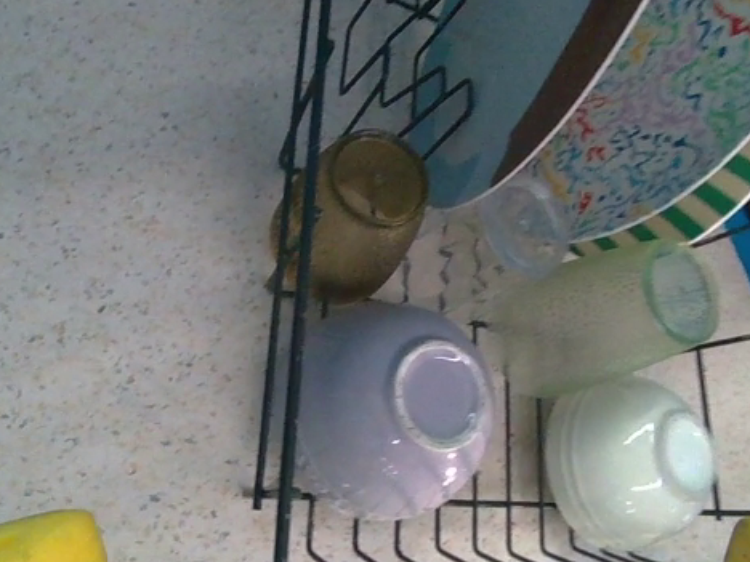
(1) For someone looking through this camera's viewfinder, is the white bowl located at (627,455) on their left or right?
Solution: right
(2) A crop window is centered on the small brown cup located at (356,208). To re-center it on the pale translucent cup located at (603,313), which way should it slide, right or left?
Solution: right
